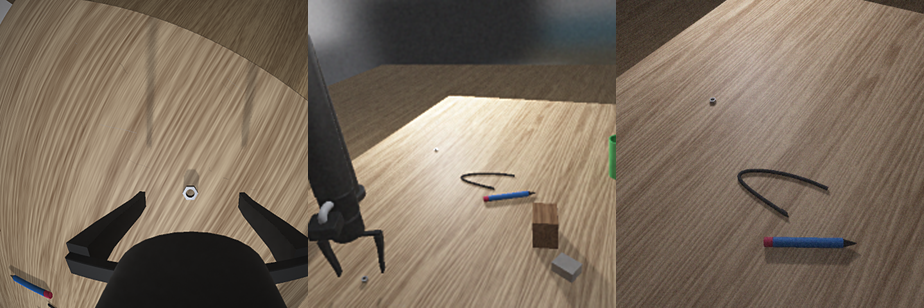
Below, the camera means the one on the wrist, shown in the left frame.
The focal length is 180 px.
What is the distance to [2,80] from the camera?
0.743 ft

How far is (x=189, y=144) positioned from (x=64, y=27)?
23.0cm

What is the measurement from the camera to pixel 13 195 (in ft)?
0.771

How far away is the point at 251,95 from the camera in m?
0.155

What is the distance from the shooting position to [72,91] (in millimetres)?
195

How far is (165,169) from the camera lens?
0.180 m

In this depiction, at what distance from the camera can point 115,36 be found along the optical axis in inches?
7.06

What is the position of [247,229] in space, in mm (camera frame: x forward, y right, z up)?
(168, 98, -83)

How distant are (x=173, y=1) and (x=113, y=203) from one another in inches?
48.67

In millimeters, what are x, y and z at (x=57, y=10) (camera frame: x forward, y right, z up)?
(195, -161, 209)

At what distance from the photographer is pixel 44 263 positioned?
238 mm

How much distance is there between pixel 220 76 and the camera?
0.526 ft

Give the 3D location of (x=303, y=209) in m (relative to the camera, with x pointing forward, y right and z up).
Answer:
(0.152, 0.165, -0.065)

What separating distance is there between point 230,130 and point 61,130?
18.8 cm

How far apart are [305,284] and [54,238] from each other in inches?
14.80

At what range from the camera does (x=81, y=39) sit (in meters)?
0.189

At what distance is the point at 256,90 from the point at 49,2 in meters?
0.338
